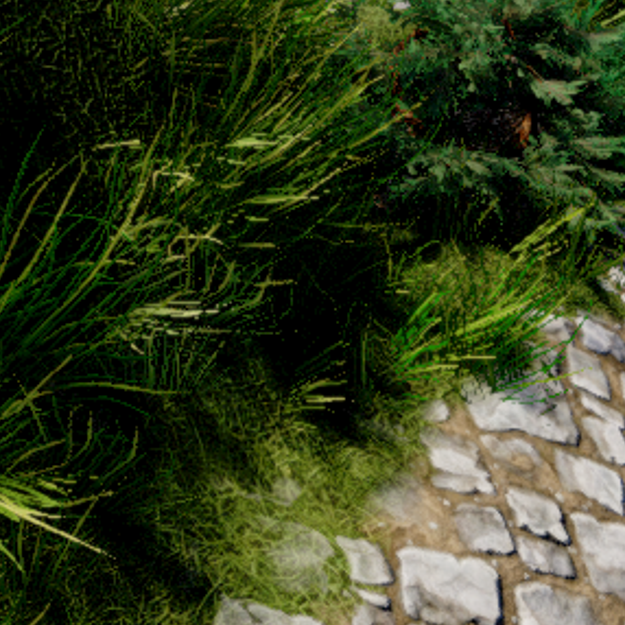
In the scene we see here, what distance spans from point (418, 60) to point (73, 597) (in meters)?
3.33

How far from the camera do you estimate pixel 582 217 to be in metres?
3.87

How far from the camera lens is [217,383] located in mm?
2760

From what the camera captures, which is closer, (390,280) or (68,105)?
(68,105)

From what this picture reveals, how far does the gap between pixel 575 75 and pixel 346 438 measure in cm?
409

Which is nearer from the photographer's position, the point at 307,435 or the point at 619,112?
the point at 307,435

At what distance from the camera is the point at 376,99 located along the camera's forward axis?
454 centimetres

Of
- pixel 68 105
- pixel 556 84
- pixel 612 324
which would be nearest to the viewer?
pixel 68 105

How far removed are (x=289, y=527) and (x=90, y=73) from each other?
196cm

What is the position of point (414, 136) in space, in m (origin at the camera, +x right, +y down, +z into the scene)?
(0.56, -1.04, 4.30)

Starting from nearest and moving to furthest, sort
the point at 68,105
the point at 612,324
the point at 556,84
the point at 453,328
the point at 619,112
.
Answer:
the point at 68,105
the point at 453,328
the point at 612,324
the point at 556,84
the point at 619,112

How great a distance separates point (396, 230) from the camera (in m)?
4.23

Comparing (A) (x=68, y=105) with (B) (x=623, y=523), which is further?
(B) (x=623, y=523)

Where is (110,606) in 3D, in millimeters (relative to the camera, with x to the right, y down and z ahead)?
(-629, 906, 2085)

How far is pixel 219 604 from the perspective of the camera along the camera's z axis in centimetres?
226

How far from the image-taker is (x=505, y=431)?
3232mm

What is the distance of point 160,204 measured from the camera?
9.04ft

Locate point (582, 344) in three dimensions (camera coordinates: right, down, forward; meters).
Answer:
(1.33, 0.16, 3.85)

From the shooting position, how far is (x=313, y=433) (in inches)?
117

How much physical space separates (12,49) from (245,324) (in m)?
1.46

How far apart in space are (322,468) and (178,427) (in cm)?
63

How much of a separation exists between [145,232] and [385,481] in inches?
54.6

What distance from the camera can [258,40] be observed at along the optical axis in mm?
3117
